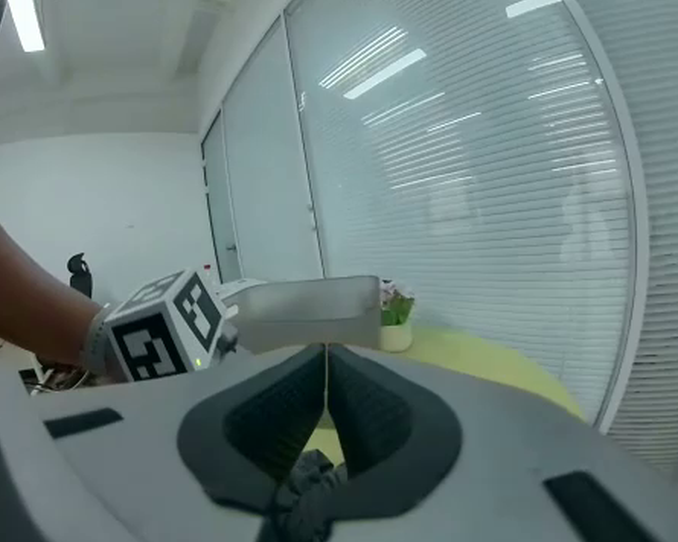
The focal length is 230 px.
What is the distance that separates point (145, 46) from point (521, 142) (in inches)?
138.19

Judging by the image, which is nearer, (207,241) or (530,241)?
(530,241)

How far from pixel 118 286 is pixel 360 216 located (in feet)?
8.812

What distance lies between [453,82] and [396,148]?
264 millimetres

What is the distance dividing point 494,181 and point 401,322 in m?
0.448

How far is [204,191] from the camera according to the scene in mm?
2363

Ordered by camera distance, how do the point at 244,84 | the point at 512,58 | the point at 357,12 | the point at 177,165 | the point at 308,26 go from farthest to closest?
the point at 177,165 → the point at 244,84 → the point at 308,26 → the point at 357,12 → the point at 512,58

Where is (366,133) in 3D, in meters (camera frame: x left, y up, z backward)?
(-0.105, 0.487, -0.724)

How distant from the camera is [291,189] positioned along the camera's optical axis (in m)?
1.099

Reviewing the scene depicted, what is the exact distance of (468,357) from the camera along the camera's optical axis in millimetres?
560

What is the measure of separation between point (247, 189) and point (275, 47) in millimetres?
944

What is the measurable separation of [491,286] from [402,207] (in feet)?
1.178

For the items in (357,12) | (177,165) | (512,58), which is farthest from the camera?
(177,165)

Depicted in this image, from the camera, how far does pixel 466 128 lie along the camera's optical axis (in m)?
0.501

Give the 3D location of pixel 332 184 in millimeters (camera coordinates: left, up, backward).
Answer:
(23, 357, -908)

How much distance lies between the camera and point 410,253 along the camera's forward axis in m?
0.752

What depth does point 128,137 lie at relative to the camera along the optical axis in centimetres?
171.1

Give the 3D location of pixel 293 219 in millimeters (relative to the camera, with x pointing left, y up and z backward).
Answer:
(237, 261, -1153)

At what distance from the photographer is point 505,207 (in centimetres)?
50.7

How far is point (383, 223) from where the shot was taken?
795mm

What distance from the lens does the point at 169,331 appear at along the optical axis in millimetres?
146
